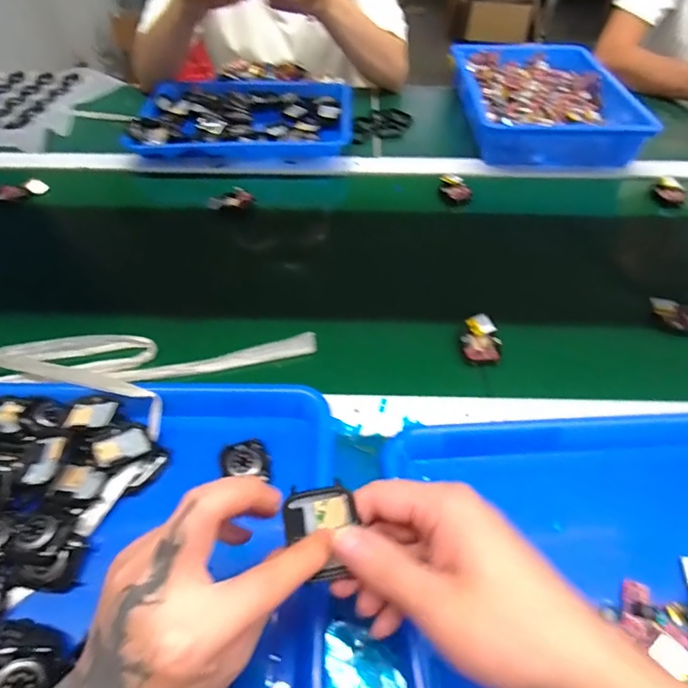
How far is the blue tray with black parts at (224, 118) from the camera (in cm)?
74.8
